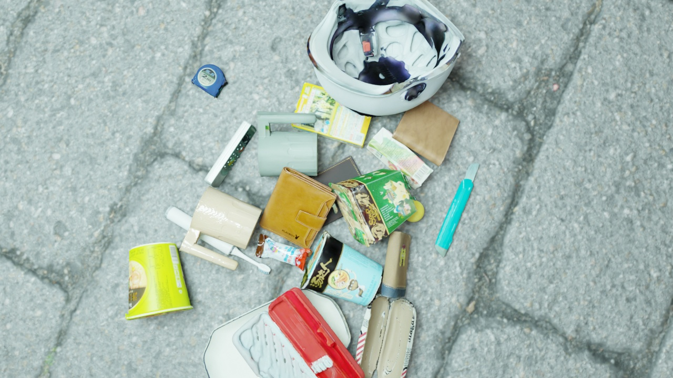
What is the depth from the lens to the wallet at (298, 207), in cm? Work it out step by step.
Edges: (310, 177), (281, 236)
Actual span parallel to the image plane ≈ 11.9 cm
Apparent span = √((310 − 281)² + (236 − 177)²) = 66 px
Focal length ≈ 480 px
Distance from the camera = focal length × actual span / apparent span = 480 × 11.9 / 66 = 86.5 cm
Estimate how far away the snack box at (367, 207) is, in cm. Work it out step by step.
Edges: (342, 215), (409, 186)
Actual span parallel to the image plane ≈ 12.7 cm
Apparent span = √((409 − 342)² + (215 − 186)²) = 73 px
Distance from the camera = focal length × actual span / apparent span = 480 × 12.7 / 73 = 83.5 cm
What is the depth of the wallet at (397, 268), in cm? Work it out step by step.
Edges: (401, 232), (392, 297)
Actual span parallel to the image plane ≈ 11.8 cm
Apparent span = √((401 − 392)² + (297 − 232)²) = 66 px
Distance from the camera = focal length × actual span / apparent span = 480 × 11.8 / 66 = 85.8 cm
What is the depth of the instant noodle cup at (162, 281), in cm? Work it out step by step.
Edges: (157, 242), (157, 314)
Actual span parallel to the image plane ≈ 12.7 cm
Apparent span = 314 − 242 = 72 px
Distance from the camera = focal length × actual span / apparent span = 480 × 12.7 / 72 = 84.7 cm
